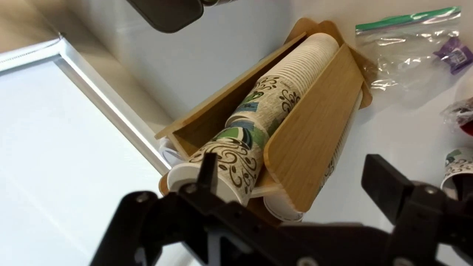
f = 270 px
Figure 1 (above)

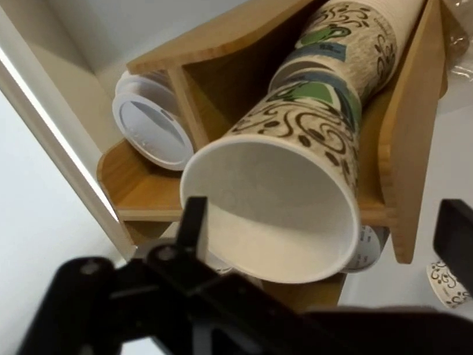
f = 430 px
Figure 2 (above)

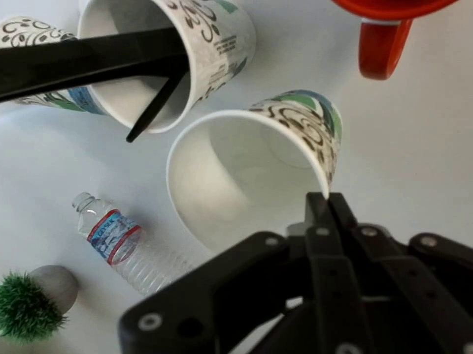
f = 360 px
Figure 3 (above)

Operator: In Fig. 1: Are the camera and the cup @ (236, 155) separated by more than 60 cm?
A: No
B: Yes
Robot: A
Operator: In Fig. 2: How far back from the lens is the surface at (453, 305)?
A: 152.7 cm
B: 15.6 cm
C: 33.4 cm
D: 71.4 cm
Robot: D
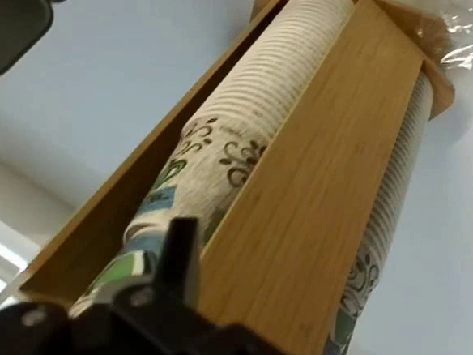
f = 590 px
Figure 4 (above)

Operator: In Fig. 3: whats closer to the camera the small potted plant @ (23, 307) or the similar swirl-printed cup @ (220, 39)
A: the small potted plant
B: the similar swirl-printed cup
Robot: B
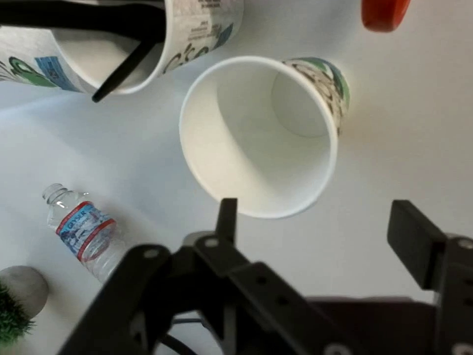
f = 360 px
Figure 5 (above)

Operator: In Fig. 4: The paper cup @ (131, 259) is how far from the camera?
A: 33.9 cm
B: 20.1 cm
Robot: A
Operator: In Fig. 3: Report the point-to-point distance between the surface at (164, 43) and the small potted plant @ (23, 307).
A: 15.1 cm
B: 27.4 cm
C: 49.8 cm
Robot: C
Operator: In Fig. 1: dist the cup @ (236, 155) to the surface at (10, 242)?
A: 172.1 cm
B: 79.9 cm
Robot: B
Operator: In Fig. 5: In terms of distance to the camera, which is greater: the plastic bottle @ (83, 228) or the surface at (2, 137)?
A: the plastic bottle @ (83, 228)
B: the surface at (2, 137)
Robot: B
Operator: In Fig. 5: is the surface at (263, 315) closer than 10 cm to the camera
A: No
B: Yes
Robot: B
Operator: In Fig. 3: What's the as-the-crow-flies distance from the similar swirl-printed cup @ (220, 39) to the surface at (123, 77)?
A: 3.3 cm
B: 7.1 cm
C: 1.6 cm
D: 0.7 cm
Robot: B
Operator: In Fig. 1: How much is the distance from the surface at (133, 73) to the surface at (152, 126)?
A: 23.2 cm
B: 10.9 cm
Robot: A
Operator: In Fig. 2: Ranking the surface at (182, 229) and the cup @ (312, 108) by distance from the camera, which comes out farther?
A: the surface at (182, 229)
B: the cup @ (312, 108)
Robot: B
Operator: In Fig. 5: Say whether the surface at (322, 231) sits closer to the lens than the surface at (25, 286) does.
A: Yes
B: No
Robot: A
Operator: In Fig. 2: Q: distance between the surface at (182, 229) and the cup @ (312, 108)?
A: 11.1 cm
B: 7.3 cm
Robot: A
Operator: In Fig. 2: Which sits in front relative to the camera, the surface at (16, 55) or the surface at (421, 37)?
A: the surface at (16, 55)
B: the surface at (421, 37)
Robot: B
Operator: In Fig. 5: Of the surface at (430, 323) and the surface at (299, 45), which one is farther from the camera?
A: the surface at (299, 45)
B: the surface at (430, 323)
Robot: A
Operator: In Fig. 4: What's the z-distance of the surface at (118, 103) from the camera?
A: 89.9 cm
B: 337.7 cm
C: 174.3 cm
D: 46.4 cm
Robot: A
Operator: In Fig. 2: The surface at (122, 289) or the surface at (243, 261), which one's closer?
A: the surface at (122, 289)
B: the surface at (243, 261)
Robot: A
